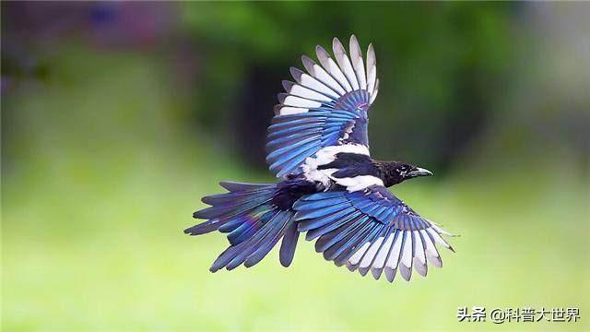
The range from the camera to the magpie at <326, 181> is 2.130 m.
